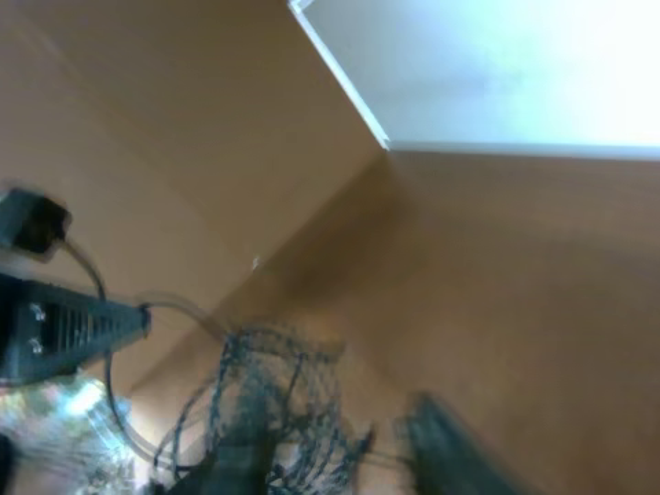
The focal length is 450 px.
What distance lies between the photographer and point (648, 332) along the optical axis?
38.1cm

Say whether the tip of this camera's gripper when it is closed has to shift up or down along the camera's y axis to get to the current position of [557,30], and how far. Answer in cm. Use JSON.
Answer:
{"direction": "up", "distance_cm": 29.3}

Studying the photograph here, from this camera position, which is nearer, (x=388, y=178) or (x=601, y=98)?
(x=601, y=98)

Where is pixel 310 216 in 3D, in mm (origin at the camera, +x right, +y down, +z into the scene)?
(-44, -72, 1036)

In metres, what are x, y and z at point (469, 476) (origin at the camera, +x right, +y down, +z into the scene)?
(0.019, 0.031, 0.060)

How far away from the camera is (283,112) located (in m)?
0.96

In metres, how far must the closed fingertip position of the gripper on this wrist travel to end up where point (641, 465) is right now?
0.34

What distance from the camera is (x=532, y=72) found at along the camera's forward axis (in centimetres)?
58.9

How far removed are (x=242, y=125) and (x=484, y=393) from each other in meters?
0.72

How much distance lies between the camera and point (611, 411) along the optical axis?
0.35 meters

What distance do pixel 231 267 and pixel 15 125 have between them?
0.46 meters

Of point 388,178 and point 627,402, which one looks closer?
point 627,402

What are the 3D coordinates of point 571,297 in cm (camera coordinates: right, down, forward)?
(25.3, 5.2, 45.4)

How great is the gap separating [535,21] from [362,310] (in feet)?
1.44

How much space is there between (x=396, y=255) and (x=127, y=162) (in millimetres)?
539

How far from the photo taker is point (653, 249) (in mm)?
437

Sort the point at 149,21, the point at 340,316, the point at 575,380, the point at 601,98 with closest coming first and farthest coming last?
the point at 575,380, the point at 601,98, the point at 340,316, the point at 149,21

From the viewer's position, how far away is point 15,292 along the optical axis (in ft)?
0.97

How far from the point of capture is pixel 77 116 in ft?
2.65

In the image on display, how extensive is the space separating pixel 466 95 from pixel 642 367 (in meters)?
0.51

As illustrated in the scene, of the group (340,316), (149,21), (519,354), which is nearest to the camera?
(519,354)

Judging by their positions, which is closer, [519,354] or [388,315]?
[519,354]

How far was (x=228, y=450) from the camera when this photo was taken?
0.07m

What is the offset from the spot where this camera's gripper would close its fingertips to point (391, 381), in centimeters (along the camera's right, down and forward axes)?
(6.9, 12.3, 42.8)

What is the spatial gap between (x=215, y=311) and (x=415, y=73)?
24.73 inches

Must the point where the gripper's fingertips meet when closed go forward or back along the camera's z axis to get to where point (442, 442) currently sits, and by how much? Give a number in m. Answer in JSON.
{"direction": "back", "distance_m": 0.022}

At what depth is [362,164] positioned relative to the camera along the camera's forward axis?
3.512ft
